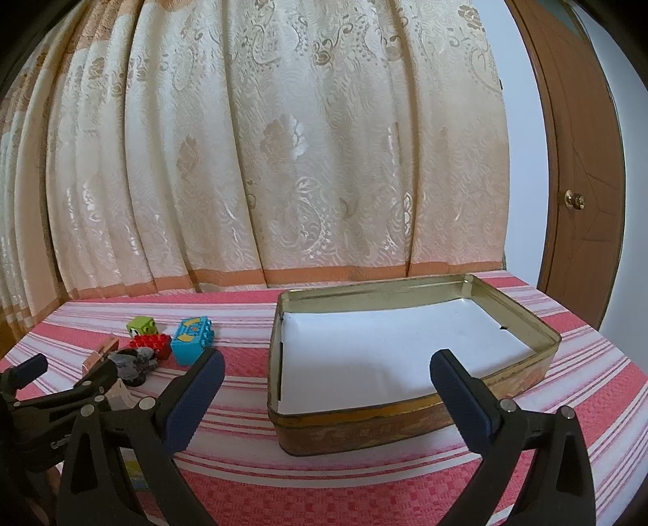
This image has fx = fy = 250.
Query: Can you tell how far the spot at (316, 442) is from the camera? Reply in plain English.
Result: Seen from the camera, the spot at (316, 442) lies at a depth of 146 mm.
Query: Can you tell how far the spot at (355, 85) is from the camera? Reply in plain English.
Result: Seen from the camera, the spot at (355, 85) lies at a depth of 331 mm.
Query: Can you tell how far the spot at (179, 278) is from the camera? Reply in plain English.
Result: Seen from the camera, the spot at (179, 278) lies at a depth of 434 mm.
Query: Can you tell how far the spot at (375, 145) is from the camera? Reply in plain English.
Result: Seen from the camera, the spot at (375, 145) lies at a depth of 368 mm.
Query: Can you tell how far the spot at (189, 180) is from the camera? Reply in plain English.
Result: Seen from the camera, the spot at (189, 180) lies at a depth of 382 mm.
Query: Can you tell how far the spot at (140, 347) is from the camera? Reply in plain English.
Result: Seen from the camera, the spot at (140, 347) lies at a depth of 229 mm.
